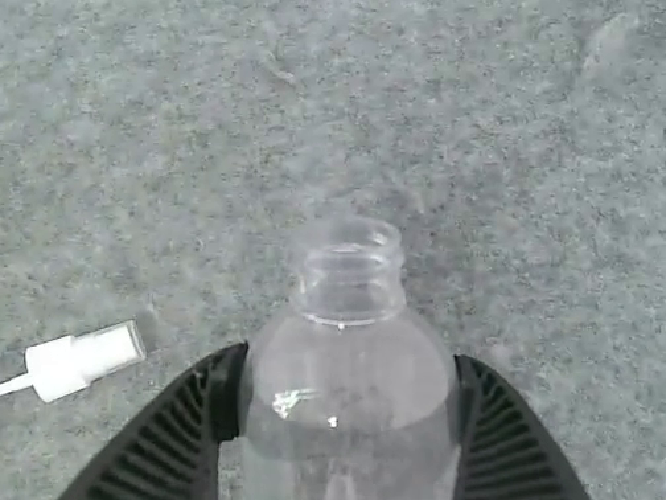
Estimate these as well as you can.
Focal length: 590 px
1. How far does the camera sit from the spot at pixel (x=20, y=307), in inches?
Depth: 10.4 inches.
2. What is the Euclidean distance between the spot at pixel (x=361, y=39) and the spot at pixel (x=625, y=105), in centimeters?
approx 14.1 centimeters
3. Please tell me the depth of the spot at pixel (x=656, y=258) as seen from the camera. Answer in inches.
Its depth is about 10.8 inches.
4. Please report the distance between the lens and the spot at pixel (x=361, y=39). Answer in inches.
12.8 inches from the camera.
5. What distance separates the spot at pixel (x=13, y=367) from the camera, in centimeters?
I'd say 25.3 centimeters.
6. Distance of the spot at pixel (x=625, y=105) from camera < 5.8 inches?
no
